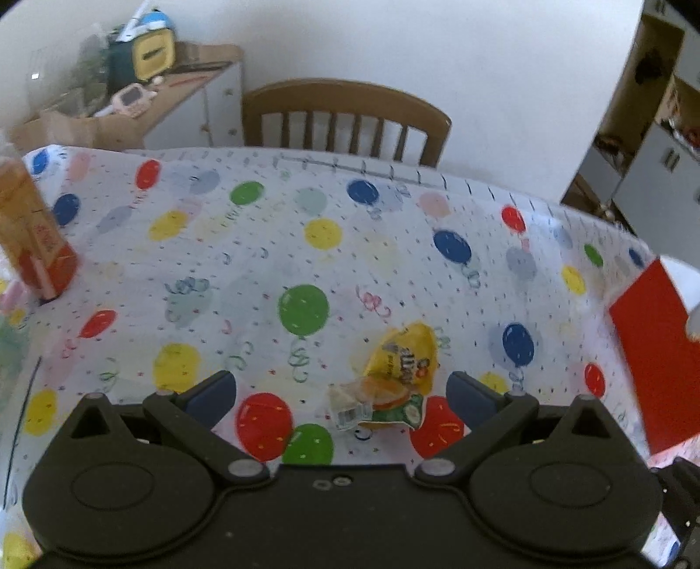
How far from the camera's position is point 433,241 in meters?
0.345

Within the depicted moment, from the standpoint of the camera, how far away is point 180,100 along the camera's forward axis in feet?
1.666

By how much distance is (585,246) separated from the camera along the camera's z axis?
39.2cm

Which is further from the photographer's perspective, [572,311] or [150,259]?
[572,311]

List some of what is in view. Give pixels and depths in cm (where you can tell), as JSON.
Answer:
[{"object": "orange drink bottle", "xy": [35, 237]}, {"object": "green-and-white wrapped snack", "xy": [385, 405], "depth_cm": 19.8}, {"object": "cluttered side cabinet", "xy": [145, 101], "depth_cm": 44.6}, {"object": "wooden chair", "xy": [348, 98], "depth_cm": 59.7}, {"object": "yellow snack packet", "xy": [405, 361], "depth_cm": 22.3}]

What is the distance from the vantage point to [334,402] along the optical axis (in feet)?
0.669

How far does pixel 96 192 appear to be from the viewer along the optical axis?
0.326m

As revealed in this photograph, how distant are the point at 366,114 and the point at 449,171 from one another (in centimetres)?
58.9

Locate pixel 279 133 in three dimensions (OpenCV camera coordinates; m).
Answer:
(-0.146, -0.376, 0.667)

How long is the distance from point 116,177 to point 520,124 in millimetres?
1167

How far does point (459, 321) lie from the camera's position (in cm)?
28.4

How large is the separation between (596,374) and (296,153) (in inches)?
18.05

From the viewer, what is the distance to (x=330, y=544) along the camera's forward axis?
4.0 cm

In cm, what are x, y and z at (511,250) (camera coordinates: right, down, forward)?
(20.2, -5.8, 35.5)

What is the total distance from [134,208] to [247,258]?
0.181 meters

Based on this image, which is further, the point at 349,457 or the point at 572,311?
the point at 572,311

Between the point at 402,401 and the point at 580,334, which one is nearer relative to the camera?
the point at 402,401

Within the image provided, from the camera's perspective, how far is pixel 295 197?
36.0 centimetres
